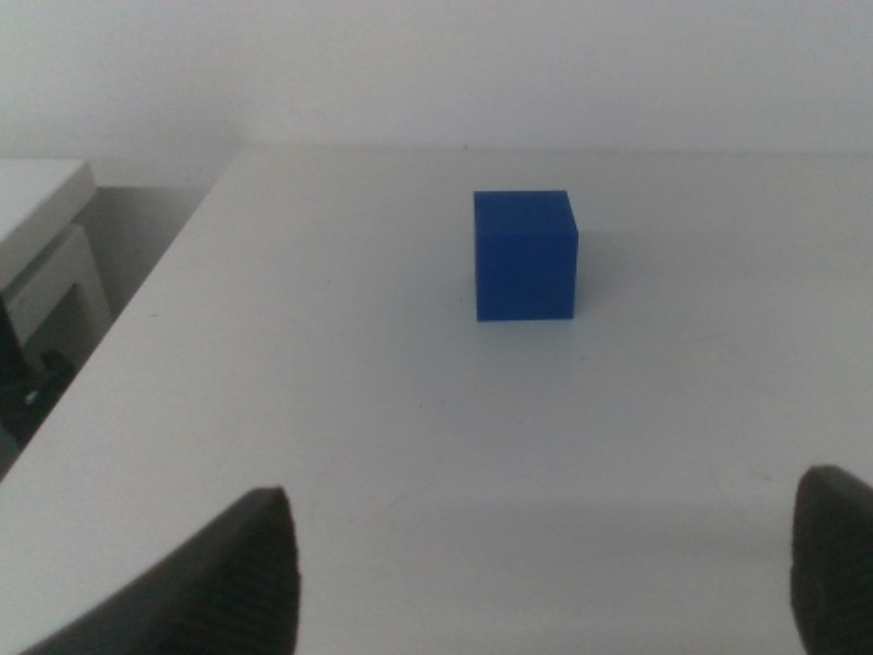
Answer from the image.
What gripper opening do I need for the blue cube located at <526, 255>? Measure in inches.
2.0 inches.
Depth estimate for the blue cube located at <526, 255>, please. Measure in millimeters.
409 millimeters.
